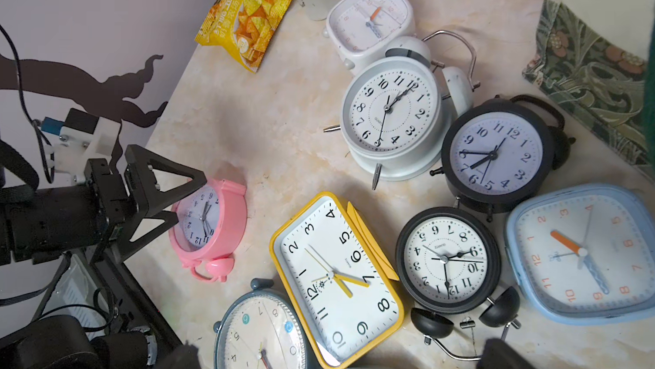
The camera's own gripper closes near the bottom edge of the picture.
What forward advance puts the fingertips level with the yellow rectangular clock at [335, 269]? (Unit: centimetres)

About 17.5 centimetres.

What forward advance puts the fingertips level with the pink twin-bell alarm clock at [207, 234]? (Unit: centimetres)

About 26.3 centimetres.

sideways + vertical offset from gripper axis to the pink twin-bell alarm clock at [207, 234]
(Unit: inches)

Left: 7.1 inches; down: 5.2 inches.

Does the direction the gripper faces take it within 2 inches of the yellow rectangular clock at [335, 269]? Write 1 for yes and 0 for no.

0

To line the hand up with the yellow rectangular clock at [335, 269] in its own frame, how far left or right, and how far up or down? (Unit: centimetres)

Left: 0.8 centimetres; down: 11.3 centimetres.

